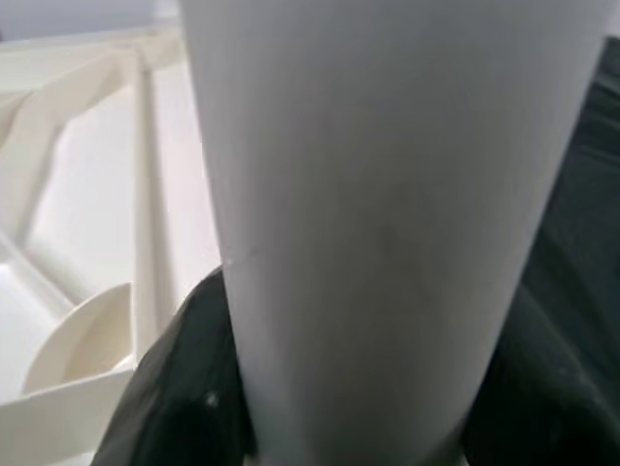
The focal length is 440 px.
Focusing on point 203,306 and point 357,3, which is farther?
point 203,306

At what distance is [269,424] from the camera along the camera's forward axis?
61mm

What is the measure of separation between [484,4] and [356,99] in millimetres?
16

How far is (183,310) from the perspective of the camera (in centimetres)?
6.5

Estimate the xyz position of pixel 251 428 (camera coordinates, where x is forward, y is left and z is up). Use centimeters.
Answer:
(6.4, 0.9, -2.9)

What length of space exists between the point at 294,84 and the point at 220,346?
36mm

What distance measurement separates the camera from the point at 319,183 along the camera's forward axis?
5.3cm

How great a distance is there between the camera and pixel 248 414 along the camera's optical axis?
6.3cm

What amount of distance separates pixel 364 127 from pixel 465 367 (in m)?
0.03

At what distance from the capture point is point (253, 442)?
0.214 feet

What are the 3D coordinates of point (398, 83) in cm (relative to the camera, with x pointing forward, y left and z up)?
(4.8, -1.0, 1.7)

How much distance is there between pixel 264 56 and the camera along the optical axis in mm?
49

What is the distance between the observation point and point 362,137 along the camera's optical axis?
0.165ft

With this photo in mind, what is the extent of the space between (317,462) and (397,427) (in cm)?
1.3

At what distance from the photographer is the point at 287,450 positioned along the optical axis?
0.06m

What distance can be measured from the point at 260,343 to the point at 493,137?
3.9 centimetres

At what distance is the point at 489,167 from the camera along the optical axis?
54 mm

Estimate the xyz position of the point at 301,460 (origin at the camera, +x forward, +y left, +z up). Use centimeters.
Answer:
(6.1, 0.1, -3.2)
